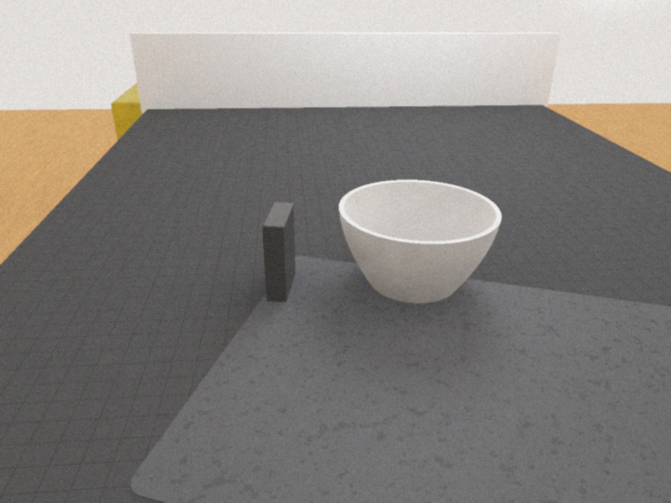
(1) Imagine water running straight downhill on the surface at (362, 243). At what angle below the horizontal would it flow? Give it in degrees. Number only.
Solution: 77
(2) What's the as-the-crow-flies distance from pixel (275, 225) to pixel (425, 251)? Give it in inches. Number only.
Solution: 4.8
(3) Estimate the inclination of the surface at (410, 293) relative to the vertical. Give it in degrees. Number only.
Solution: 30
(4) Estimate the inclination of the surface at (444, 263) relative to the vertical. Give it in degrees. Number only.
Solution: 16
